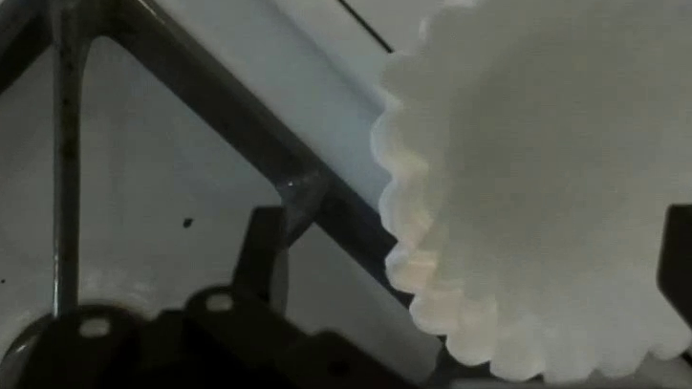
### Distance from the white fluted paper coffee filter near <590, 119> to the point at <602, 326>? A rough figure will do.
The point at <602, 326> and the white fluted paper coffee filter near <590, 119> sit about 0.08 meters from each other.

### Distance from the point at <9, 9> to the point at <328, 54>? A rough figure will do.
The point at <328, 54> and the point at <9, 9> sit about 0.11 meters from each other.

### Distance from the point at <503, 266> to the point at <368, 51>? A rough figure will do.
The point at <368, 51> and the point at <503, 266> sit about 0.10 meters from each other.

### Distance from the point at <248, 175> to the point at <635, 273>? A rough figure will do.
The point at <635, 273> and the point at <248, 175> sit about 0.16 meters from each other.

